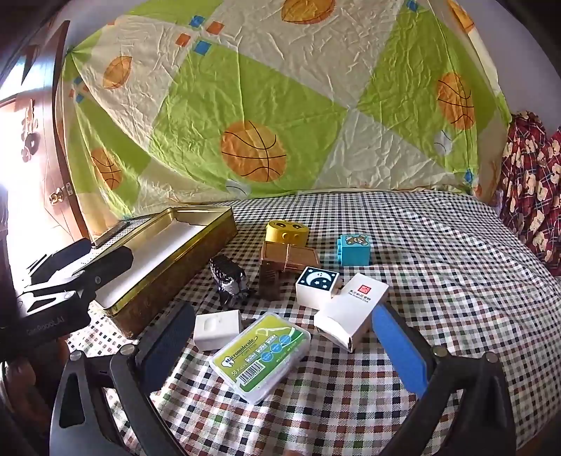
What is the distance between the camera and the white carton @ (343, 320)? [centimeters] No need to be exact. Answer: 17 centimeters
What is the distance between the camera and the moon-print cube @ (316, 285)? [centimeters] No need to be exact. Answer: 21 centimeters
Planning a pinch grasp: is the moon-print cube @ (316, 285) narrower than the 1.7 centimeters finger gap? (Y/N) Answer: N
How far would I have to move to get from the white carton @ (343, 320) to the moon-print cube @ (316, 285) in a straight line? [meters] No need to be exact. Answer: 0.05 meters
